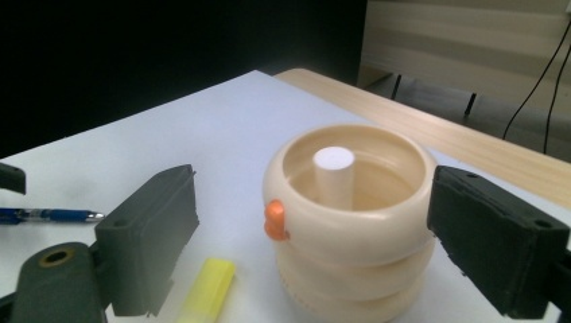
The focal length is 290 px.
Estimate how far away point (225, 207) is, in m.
0.280
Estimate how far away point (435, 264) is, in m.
0.214
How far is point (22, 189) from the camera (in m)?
0.261
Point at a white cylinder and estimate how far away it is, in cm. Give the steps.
Pixel: (333, 172)
Opposite edges: (316, 176), (353, 178)
Apparent size = sqrt((353 - 316)^2 + (178 - 176)^2) = 37 px
Physical size: about 2.3 cm
Distance = focal length * physical size / apparent size = 290 * 2.3 / 37 = 18.0 cm
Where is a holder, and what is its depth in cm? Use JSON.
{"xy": [349, 216], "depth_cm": 13.6}
